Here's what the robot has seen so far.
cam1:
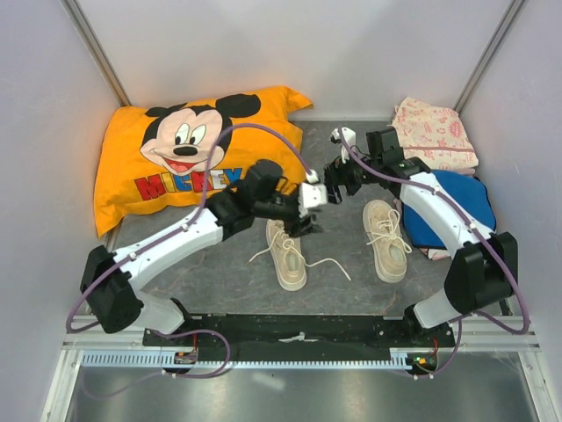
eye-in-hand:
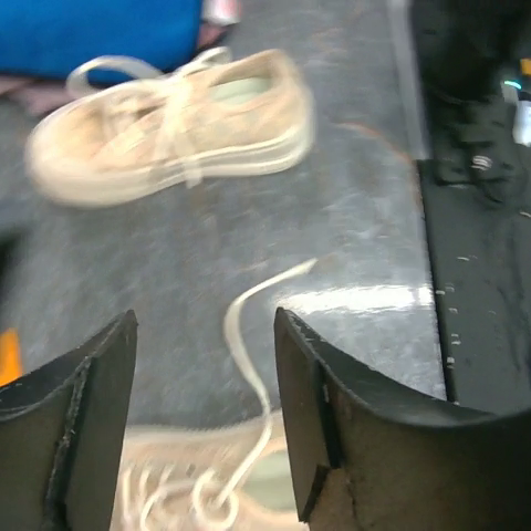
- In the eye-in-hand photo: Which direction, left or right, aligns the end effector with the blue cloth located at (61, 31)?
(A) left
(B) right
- A
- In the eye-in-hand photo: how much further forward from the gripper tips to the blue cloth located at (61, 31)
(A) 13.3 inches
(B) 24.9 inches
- A
